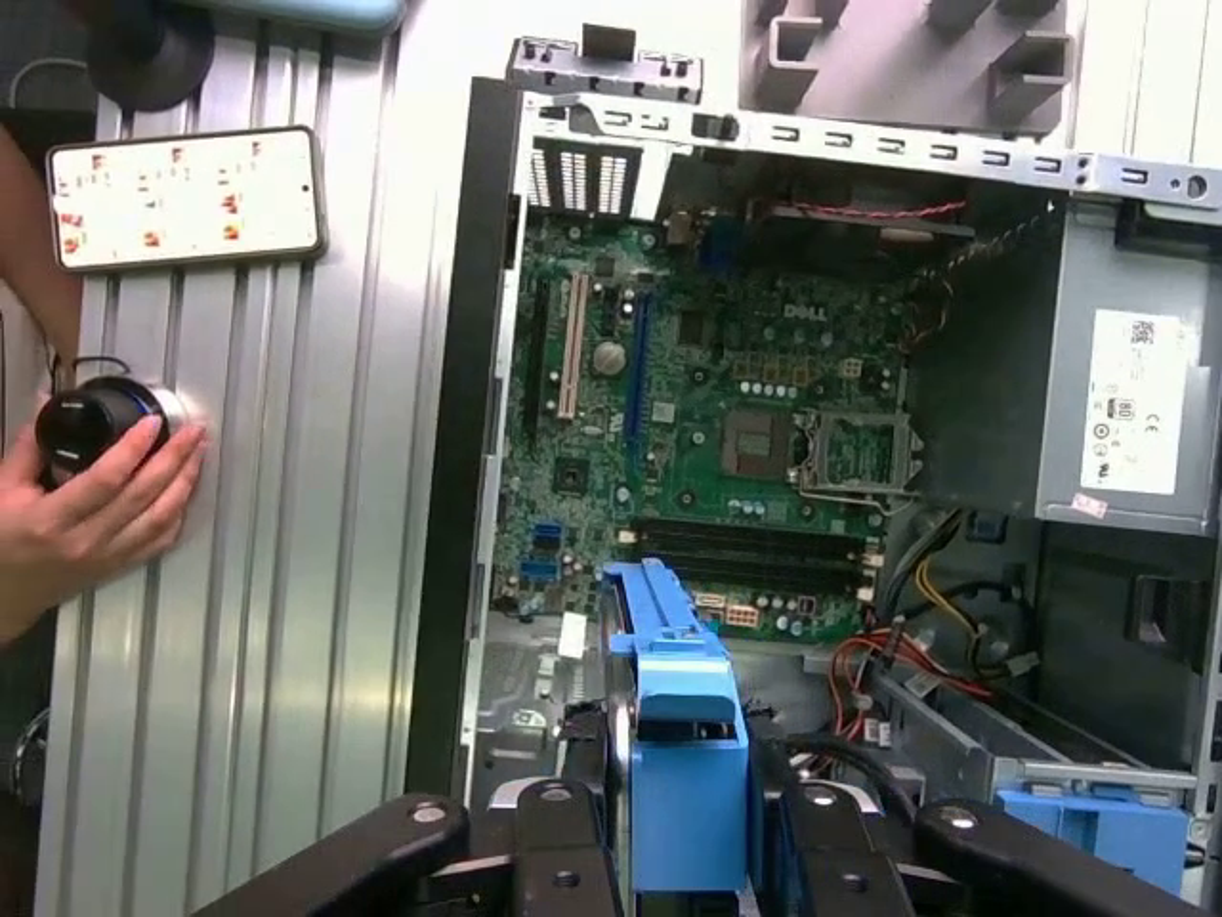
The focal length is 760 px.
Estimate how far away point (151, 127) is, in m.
0.466
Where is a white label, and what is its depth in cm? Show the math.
Location: (1140, 402)
Opposite edges: (1129, 492), (1147, 313)
Span in the image = √((1147 − 1129)² + (492 − 313)²) = 180 px
Physical span ≈ 7.8 cm
Distance from the camera = focal length × physical span / span in the image = 760 × 7.8 / 180 = 32.9 cm
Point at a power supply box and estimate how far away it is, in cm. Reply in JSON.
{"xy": [1127, 258], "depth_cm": 32.4}
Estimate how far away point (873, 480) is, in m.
0.459
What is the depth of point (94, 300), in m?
0.466
